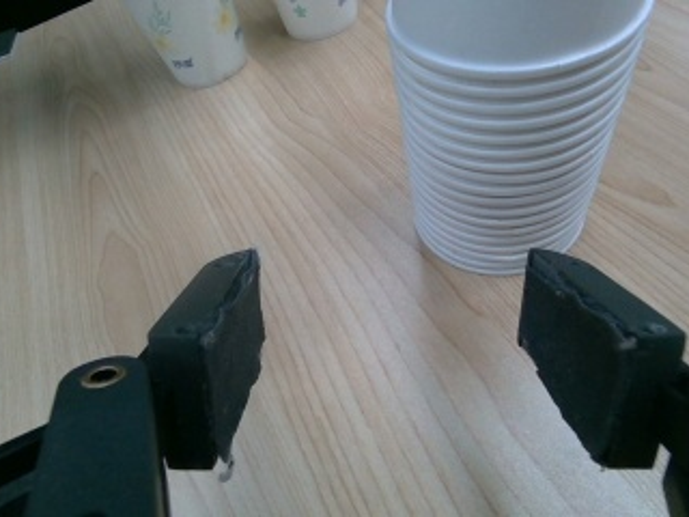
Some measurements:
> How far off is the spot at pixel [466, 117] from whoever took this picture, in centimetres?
Maybe 12.9 cm.
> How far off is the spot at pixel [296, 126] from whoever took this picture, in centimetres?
Maybe 27.0 cm.
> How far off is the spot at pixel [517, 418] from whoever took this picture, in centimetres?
Maybe 15.5 cm.
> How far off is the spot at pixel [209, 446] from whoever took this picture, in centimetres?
Maybe 7.1 cm.
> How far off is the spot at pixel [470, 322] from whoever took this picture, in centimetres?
Maybe 17.8 cm.
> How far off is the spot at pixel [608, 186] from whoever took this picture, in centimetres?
Maybe 20.1 cm.
